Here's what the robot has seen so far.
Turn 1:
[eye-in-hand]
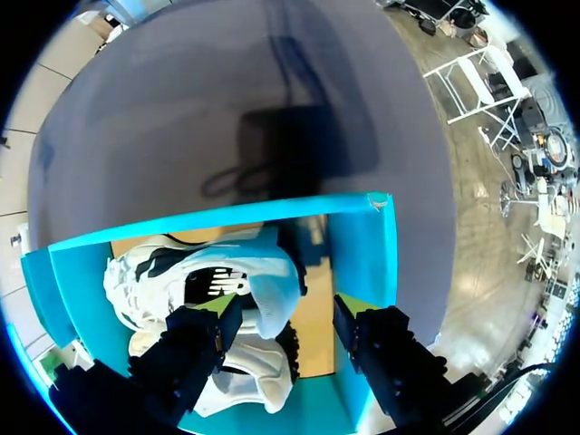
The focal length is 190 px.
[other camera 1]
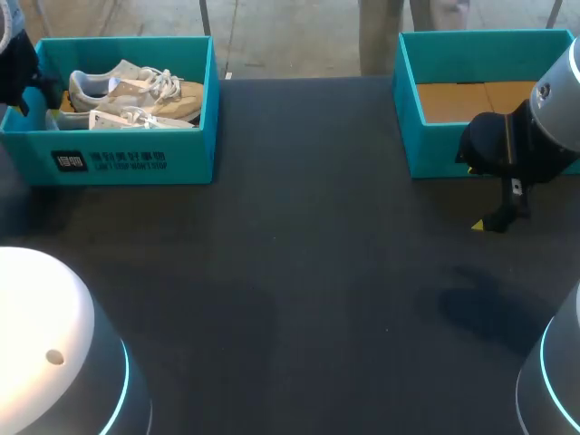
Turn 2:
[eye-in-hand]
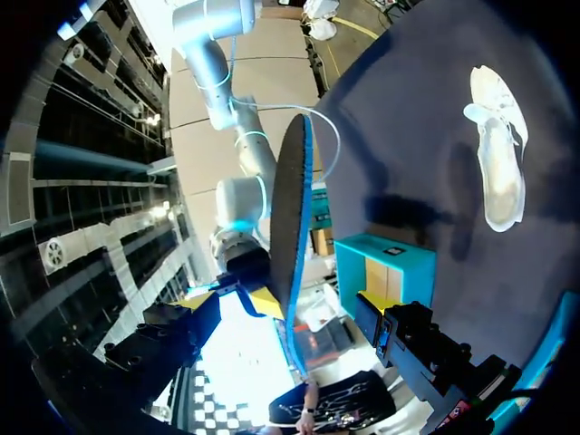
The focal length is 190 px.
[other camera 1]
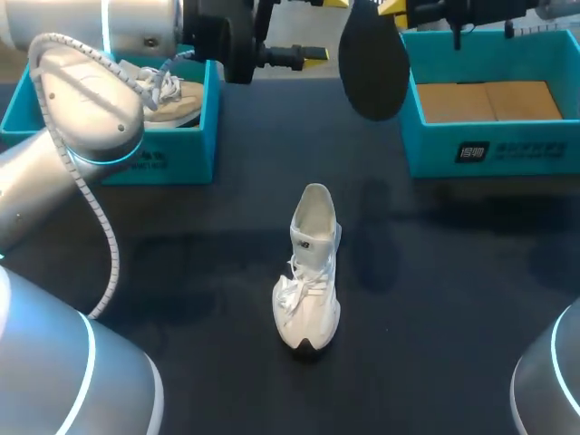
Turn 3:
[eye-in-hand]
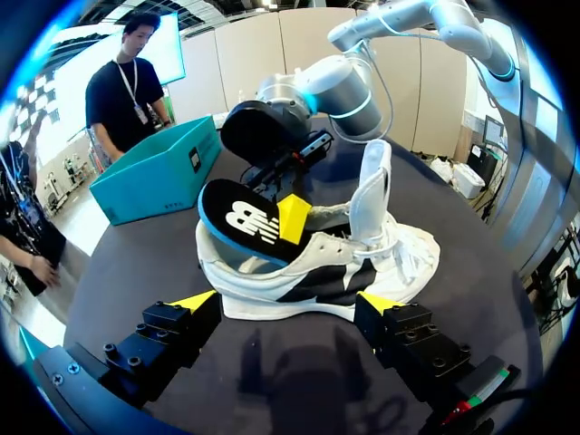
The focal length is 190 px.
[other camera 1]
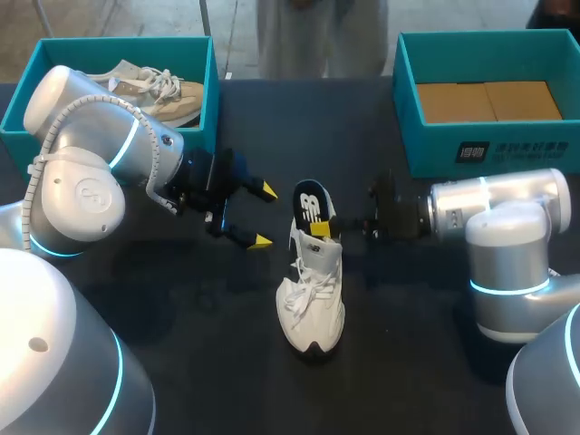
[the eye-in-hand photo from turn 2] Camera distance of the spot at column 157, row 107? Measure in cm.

~485.3 cm

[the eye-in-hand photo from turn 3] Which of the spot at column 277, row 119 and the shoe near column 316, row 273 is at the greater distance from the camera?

The spot at column 277, row 119

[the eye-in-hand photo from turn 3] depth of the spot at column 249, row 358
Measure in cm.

~16.7 cm

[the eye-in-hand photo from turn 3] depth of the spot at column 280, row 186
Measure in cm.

~20.7 cm

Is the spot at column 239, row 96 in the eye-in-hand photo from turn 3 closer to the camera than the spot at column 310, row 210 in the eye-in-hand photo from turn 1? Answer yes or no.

No

